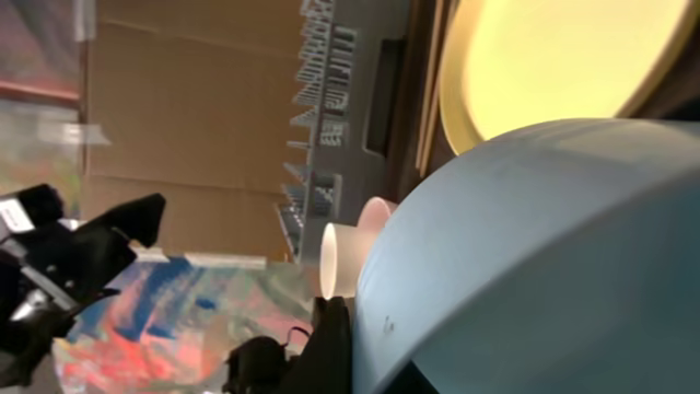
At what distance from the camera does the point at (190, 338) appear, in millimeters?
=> 1057 millimeters or so.
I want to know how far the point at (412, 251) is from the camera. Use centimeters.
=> Looks like 7.6 centimeters.
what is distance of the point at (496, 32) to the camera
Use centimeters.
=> About 26.5 centimeters from the camera.
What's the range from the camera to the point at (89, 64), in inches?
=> I'd estimate 33.6 inches.
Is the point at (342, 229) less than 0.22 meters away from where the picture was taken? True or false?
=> false
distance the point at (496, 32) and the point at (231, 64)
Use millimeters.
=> They're about 812 millimeters apart.
